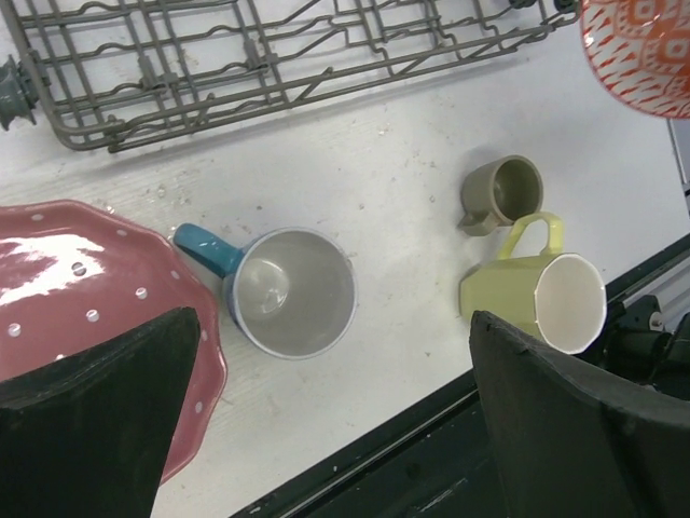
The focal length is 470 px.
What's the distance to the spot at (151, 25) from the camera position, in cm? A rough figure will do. 35
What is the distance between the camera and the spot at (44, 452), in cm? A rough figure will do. 8
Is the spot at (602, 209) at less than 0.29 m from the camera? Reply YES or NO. NO.
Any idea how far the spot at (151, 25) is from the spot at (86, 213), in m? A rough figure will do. 0.16
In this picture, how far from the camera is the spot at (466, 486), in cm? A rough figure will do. 46
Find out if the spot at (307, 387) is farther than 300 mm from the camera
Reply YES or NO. YES.
